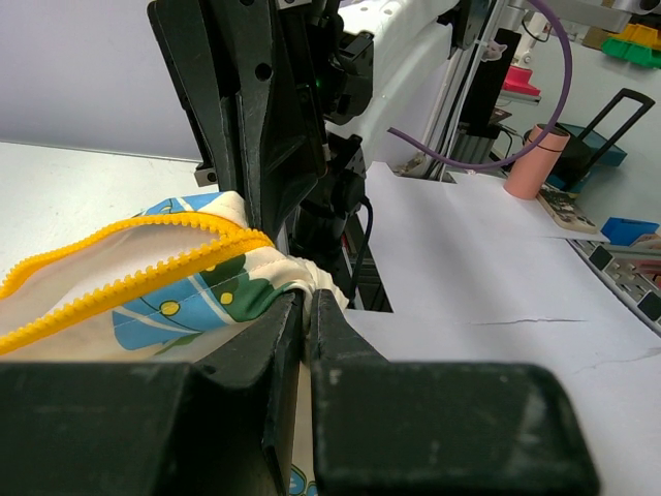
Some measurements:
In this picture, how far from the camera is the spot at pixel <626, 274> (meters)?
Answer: 0.623 meters.
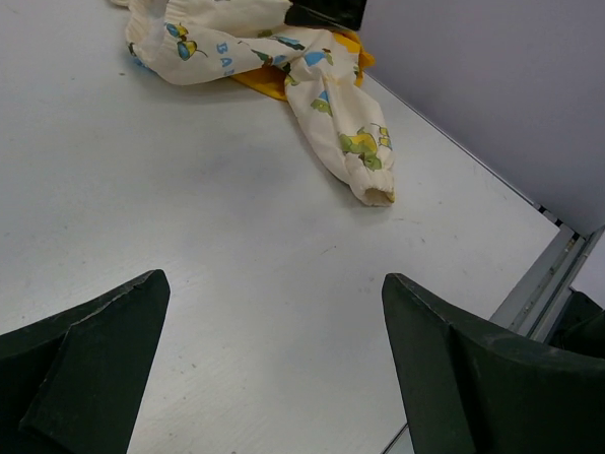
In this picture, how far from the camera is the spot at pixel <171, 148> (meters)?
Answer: 0.421 meters.
